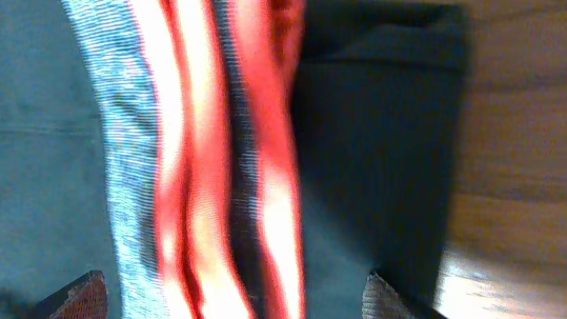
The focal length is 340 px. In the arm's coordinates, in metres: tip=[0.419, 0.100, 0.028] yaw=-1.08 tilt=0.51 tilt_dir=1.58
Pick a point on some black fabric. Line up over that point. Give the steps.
Black fabric: pixel (377, 103)
Where the gripper would land: (241, 291)
Gap right in the image ≈ 0.031 m
Gap up in the image ≈ 0.053 m
Image right, in the arm's axes = (cos(yaw), sin(yaw)) = (cos(-1.08), sin(-1.08)) = (0.471, -0.882)
Image up, in the arm's axes = (-sin(yaw), cos(yaw)) = (0.882, 0.471)
Move = gap right * image right + gap up * image up = 0.031 * (0.471, -0.882) + 0.053 * (0.882, 0.471) = (0.061, -0.002) m
Goal = tip + move = (0.419, 0.100) + (0.061, -0.002) = (0.480, 0.098) m
Length of the move = sqrt(0.061^2 + (-0.002)^2) = 0.061 m
Lined up to begin with (within 0.02 m)? 0.061 >= 0.02, so no
